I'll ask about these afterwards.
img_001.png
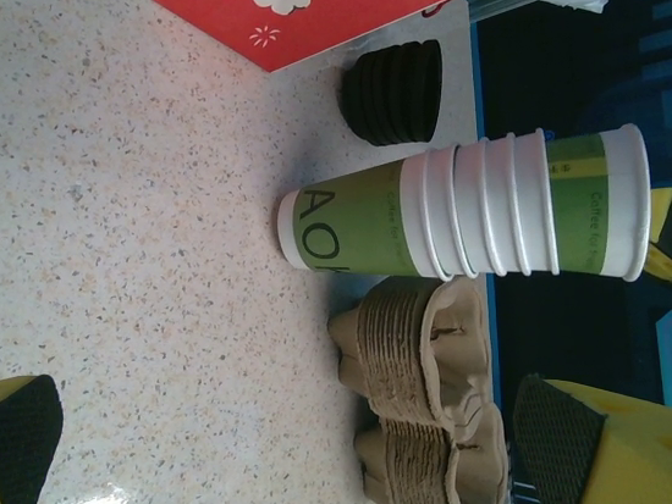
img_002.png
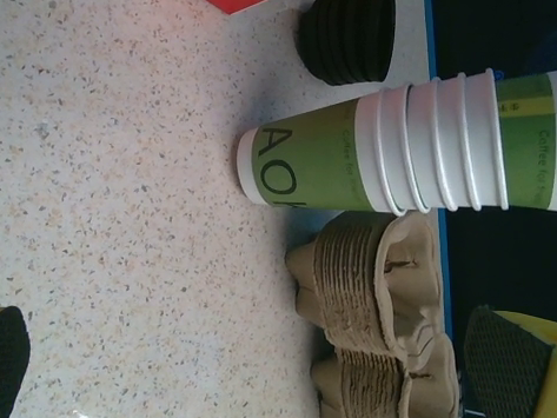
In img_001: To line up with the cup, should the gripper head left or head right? Right
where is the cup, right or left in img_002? Right
